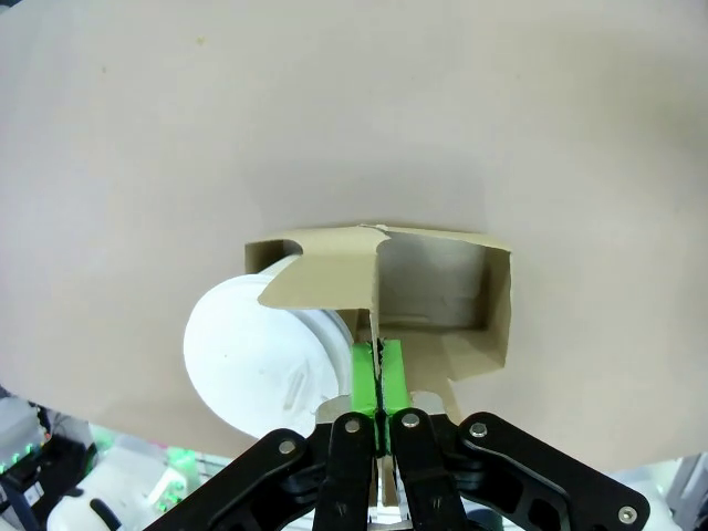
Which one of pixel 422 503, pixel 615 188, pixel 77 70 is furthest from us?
pixel 77 70

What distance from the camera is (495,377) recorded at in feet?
1.14

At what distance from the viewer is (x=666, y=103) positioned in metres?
0.28

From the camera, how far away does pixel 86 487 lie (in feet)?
1.48

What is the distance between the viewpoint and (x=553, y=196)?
0.31 m

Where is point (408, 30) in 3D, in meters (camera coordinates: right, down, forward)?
(0.048, -0.210, 0.304)

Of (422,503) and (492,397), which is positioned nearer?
(422,503)

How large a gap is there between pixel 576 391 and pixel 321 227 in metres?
0.29

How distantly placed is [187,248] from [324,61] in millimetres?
217

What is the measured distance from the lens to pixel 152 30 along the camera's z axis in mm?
333

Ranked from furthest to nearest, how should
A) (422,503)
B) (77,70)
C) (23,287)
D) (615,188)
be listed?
(23,287) → (77,70) → (615,188) → (422,503)

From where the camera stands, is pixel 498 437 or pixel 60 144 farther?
pixel 60 144

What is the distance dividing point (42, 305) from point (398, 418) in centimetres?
51.8

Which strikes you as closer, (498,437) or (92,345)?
(498,437)

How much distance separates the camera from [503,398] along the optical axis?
1.150ft

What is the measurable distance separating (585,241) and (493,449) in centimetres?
29.1

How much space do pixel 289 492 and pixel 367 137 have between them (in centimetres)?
29.0

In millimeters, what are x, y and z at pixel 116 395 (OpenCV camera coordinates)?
(-290, 152, 415)

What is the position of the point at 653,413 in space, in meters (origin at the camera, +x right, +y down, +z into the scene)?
(0.327, 0.155, 0.331)

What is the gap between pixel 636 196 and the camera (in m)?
0.30

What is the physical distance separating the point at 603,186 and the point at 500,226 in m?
0.11

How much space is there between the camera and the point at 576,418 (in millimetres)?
344

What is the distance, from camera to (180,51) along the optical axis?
33.4 centimetres
